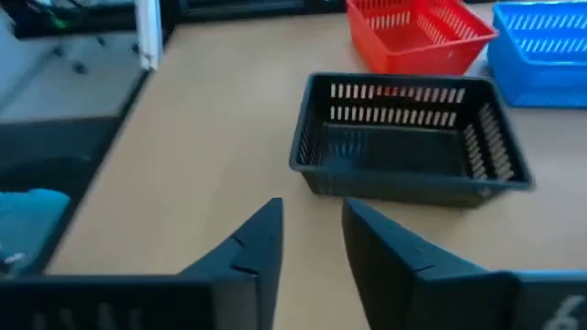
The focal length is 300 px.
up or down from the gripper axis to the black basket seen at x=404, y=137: down
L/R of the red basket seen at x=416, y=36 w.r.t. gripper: right
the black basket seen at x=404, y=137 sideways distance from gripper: 3.8 inches to the right
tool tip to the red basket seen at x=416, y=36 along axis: 13.7 inches
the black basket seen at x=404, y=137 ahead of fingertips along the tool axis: 7.3 inches
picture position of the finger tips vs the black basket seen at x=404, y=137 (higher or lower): lower
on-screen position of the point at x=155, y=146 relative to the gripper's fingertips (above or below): above
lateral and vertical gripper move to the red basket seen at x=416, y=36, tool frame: 6.2 inches to the right and 3.1 inches up
